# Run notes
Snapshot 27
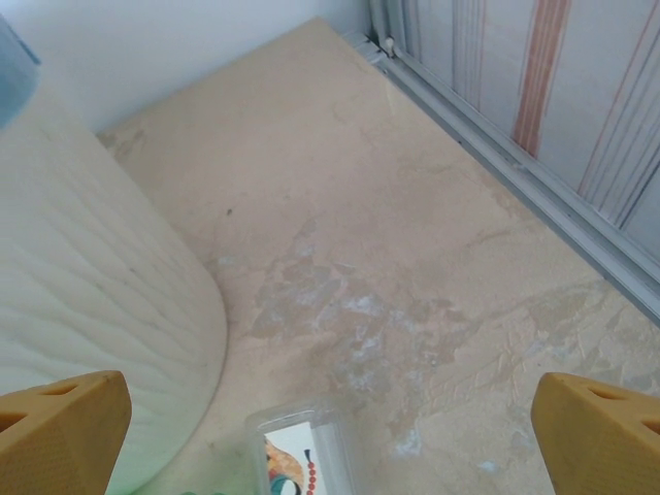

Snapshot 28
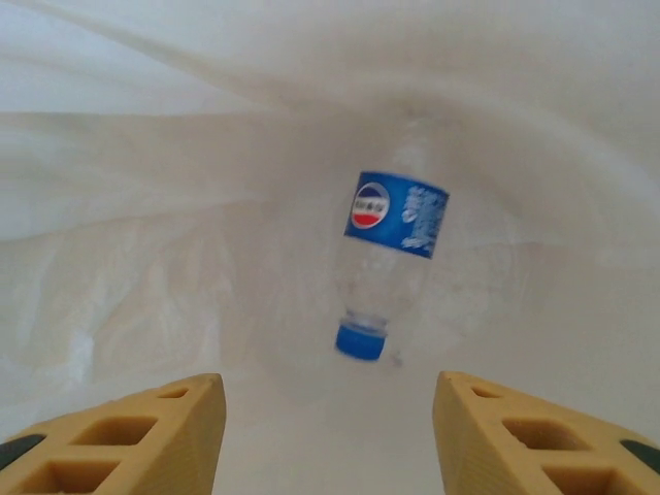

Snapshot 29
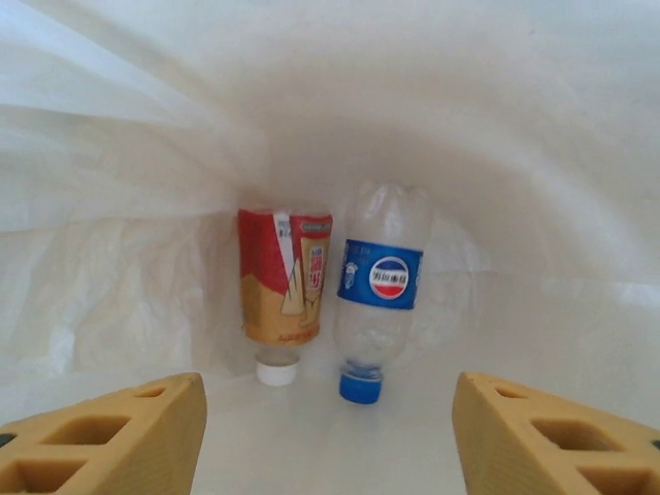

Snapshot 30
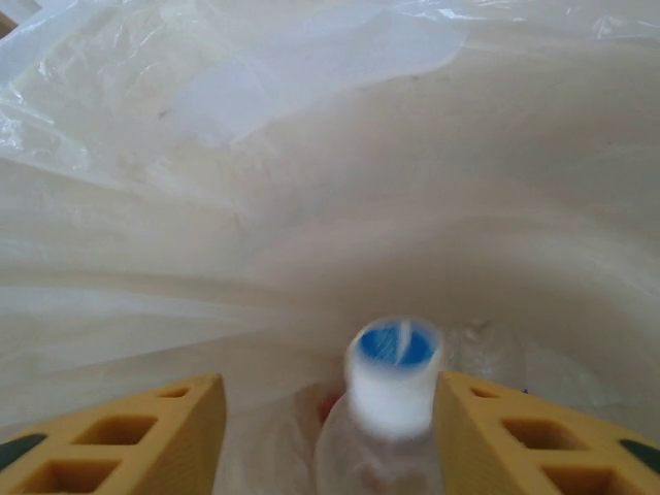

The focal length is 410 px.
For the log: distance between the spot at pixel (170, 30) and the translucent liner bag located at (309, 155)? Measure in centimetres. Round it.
6
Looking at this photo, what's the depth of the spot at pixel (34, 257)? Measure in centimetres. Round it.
12
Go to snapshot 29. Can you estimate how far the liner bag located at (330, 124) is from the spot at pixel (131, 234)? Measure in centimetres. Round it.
12
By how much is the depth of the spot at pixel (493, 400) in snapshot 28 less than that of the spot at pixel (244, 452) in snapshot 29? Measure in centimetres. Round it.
16
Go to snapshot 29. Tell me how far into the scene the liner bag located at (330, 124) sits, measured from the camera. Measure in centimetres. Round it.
23
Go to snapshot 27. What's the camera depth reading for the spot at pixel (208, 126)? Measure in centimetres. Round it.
48
